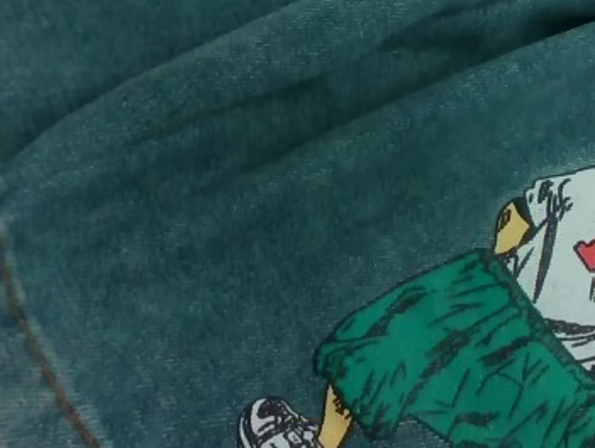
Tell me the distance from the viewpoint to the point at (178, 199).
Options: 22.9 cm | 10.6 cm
22.9 cm
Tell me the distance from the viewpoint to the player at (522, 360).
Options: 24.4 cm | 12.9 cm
24.4 cm
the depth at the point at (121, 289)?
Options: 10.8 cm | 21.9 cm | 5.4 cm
21.9 cm
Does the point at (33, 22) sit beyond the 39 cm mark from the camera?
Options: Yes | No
No
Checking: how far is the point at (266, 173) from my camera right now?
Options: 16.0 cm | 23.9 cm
23.9 cm
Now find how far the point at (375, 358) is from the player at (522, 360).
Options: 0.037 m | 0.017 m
0.037 m
